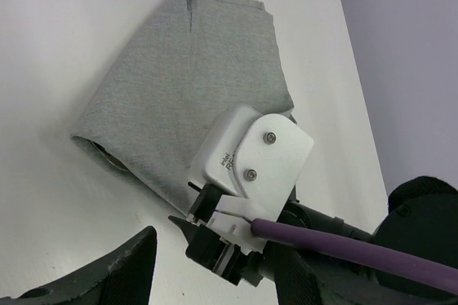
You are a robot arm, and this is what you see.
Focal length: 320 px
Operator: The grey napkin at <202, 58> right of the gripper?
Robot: No.
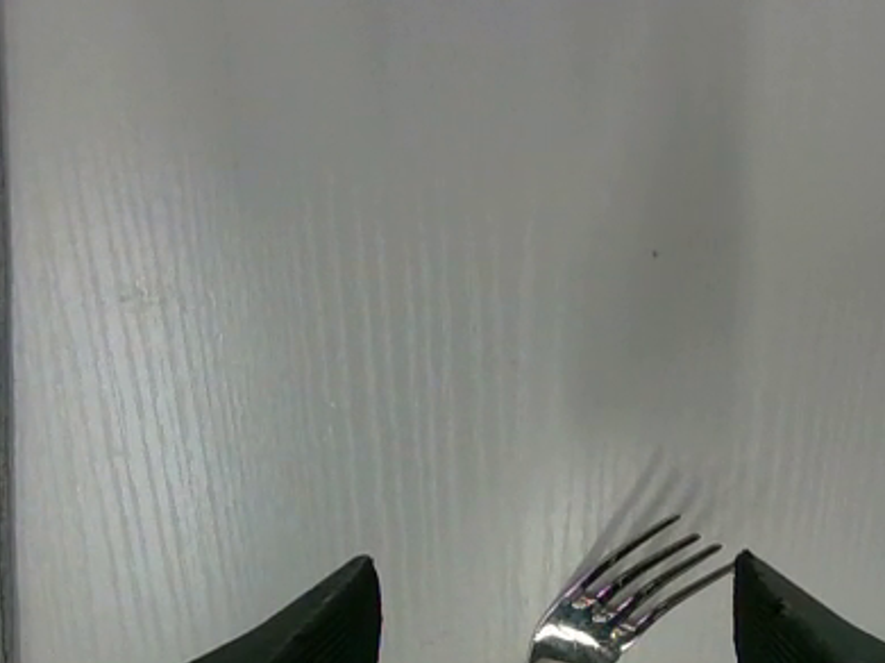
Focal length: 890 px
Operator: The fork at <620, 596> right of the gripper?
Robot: Yes.
